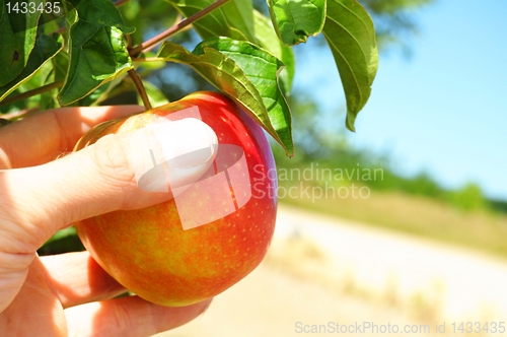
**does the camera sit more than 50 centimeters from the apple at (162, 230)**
No.

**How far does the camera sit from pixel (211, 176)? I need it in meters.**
Around 0.28 meters.

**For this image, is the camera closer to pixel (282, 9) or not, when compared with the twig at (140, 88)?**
Yes.

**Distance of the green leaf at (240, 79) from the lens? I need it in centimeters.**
Around 26 centimeters.

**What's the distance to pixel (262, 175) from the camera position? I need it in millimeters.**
Around 291 millimeters.

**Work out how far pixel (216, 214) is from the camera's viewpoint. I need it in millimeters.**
Around 280 millimeters.

